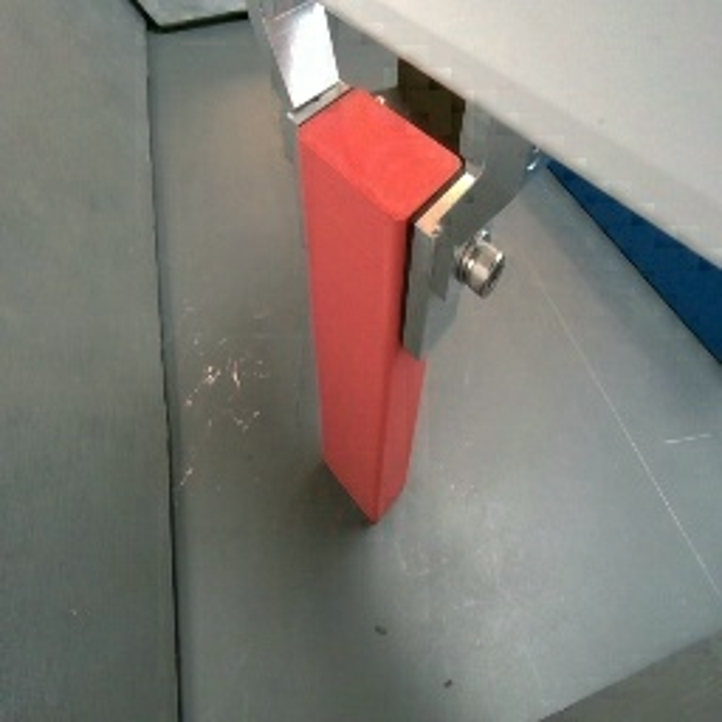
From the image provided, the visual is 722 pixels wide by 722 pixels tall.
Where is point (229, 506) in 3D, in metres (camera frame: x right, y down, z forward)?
(-0.065, 0.057, 0.231)

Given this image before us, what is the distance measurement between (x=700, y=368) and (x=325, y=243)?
26.2 cm

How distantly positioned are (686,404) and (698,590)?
0.085 metres

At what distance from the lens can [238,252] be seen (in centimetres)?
31.5

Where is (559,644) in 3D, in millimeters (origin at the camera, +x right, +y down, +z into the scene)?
(95, 98, 200)

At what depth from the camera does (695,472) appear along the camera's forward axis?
0.782ft

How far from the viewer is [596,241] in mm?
320

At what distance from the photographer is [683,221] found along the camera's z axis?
6.2cm

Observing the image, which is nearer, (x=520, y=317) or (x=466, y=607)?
(x=466, y=607)

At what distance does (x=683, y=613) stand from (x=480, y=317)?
0.511 feet

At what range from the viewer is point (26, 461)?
0.182m

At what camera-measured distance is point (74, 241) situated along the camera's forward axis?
0.832 feet

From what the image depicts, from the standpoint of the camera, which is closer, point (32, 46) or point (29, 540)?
point (29, 540)

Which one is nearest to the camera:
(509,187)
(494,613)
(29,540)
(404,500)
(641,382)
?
(509,187)

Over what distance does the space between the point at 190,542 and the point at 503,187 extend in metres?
0.197

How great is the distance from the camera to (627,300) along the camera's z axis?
0.964ft

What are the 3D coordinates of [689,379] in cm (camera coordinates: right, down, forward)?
(20.5, 0.8, 26.5)

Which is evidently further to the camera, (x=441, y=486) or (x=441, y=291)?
(x=441, y=486)

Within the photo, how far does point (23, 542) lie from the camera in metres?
0.168

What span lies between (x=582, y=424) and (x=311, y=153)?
206mm

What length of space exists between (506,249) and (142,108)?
0.313m

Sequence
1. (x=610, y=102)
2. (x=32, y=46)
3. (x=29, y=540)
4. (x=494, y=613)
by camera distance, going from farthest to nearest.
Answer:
(x=32, y=46), (x=494, y=613), (x=29, y=540), (x=610, y=102)

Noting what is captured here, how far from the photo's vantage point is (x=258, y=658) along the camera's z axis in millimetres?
199
